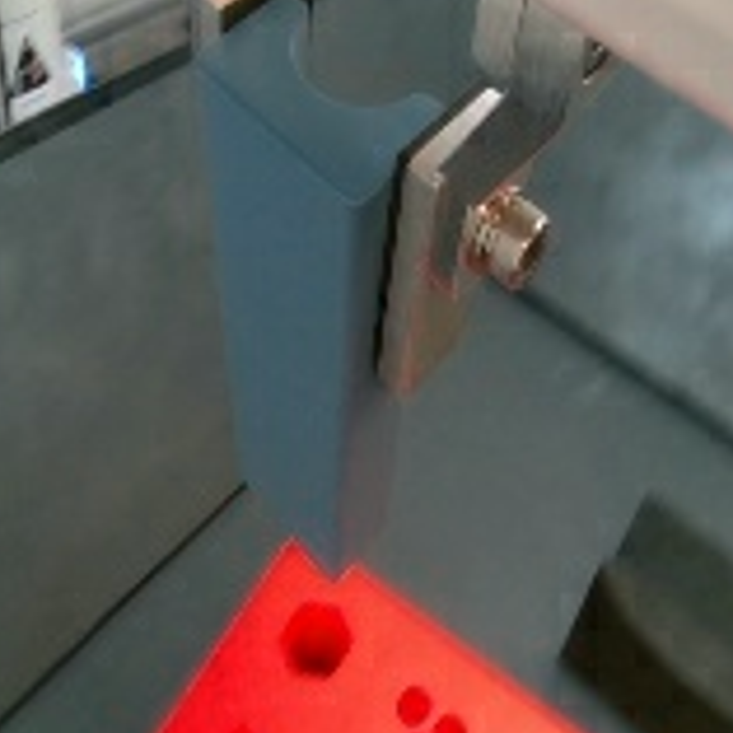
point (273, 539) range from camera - 0.481 m
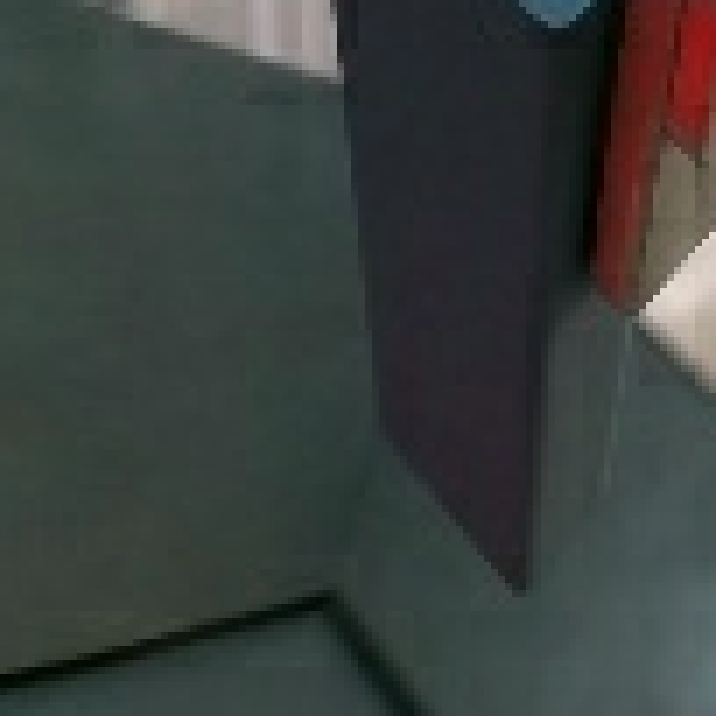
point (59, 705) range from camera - 0.434 m
